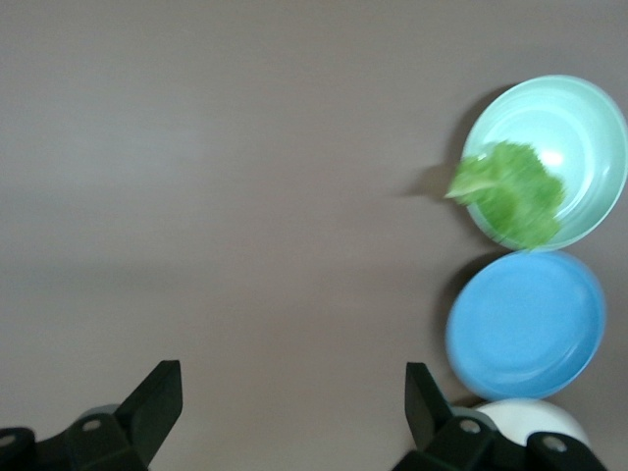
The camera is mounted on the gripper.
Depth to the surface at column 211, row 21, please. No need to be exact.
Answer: 42 centimeters
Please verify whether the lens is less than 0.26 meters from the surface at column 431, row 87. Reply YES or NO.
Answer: NO
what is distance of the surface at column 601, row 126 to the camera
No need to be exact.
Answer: 44 centimeters
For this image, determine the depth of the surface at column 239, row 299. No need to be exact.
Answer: 47 centimeters
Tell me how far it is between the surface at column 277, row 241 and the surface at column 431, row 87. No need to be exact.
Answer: 26 centimeters
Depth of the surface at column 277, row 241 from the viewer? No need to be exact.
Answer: 46 centimeters
